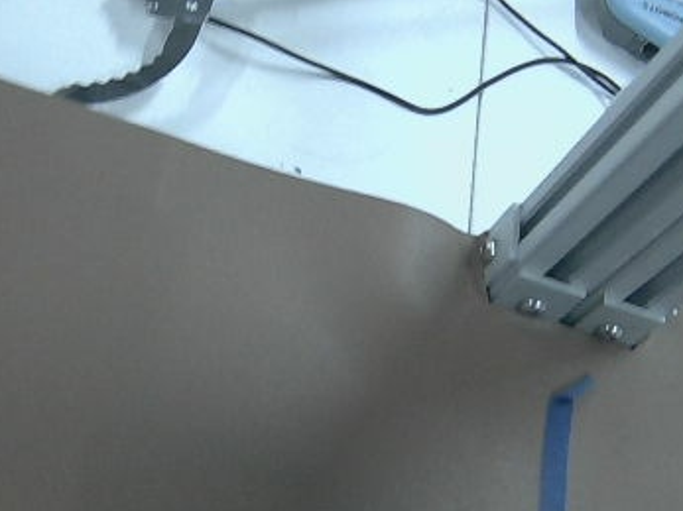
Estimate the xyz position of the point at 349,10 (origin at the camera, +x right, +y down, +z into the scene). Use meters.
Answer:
(0.005, -0.151, 0.570)

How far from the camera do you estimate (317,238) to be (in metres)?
0.34

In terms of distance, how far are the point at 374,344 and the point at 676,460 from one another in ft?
0.40

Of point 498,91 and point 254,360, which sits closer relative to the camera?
point 254,360

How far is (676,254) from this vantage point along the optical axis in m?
0.31

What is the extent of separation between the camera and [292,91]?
51.9cm

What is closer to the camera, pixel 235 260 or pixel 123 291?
pixel 123 291

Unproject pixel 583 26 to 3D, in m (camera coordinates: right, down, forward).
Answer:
(0.165, -0.157, 0.641)

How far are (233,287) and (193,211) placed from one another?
0.03 metres

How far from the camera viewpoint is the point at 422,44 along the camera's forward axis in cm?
57.7

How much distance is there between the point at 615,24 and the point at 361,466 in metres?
0.45

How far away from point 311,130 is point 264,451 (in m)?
0.26

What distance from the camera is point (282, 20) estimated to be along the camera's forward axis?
0.55 meters

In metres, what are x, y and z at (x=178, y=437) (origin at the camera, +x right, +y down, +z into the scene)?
(-0.051, 0.057, 0.281)

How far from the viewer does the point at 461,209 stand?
517mm

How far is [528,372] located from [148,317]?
0.14 meters

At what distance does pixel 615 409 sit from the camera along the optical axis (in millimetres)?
344

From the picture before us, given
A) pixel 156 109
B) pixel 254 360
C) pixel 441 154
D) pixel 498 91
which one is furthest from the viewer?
pixel 498 91

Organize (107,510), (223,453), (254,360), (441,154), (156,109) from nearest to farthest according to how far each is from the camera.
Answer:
(107,510) → (223,453) → (254,360) → (156,109) → (441,154)

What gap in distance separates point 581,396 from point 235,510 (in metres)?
0.14

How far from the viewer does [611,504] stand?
1.059 ft

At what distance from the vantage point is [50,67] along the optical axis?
0.47 metres

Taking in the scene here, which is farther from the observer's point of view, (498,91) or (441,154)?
(498,91)
